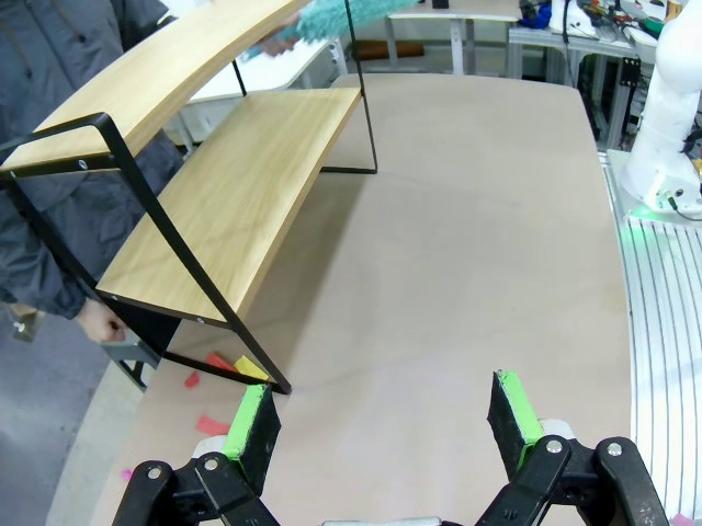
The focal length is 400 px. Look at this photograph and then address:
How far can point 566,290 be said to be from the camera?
18.28 inches

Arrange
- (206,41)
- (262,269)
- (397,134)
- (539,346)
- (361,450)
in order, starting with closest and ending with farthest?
(206,41) < (262,269) < (361,450) < (539,346) < (397,134)

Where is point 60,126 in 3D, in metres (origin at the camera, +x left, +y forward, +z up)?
(0.180, 0.185, 0.088)

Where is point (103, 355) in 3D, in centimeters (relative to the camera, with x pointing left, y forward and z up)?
(121.3, 162.8, -41.4)

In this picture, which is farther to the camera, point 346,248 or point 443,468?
point 346,248

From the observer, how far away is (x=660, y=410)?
45.6 cm

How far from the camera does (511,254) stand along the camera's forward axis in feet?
1.689

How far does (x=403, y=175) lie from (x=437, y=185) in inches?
2.45

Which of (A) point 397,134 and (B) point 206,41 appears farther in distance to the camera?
(A) point 397,134

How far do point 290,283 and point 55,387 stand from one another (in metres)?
1.832

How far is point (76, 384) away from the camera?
1.542 m

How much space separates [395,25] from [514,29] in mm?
1684

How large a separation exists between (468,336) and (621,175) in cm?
62.4

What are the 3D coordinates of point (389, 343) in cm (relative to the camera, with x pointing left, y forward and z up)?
(-4.1, 46.5, -8.7)

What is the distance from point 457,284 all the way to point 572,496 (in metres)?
0.425

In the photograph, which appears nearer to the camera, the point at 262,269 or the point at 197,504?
the point at 197,504

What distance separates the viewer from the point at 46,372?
1.610m

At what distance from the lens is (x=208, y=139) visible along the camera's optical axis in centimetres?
52.9

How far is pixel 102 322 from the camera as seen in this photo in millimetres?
570

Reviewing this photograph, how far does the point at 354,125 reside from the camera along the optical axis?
780 millimetres

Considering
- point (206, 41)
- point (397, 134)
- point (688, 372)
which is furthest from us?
point (397, 134)

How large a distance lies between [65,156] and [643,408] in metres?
0.737

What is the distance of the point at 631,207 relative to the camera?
27.53 inches
